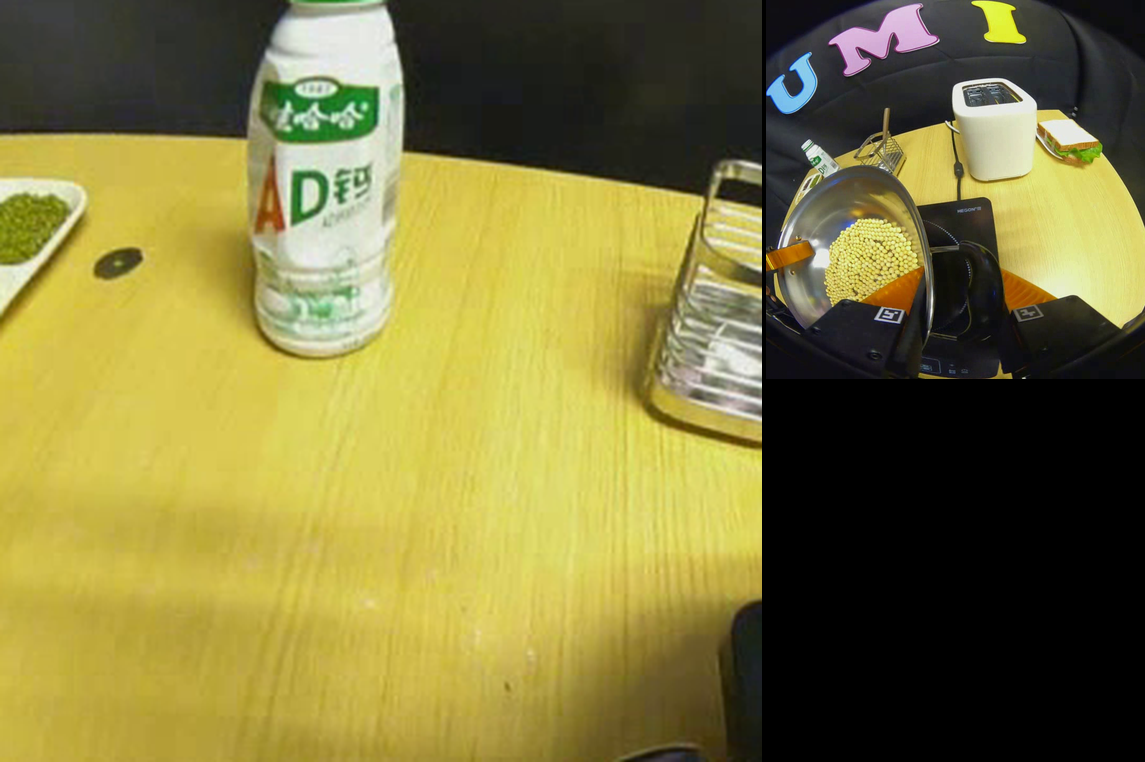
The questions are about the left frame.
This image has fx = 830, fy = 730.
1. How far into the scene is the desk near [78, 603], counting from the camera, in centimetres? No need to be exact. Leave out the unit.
29
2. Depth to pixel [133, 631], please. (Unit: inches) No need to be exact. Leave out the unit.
11
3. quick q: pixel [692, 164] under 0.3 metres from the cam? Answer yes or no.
no
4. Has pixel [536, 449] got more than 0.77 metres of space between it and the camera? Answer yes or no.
no
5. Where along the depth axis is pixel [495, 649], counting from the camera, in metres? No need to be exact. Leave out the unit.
0.27
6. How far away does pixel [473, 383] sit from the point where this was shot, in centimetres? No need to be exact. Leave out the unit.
38
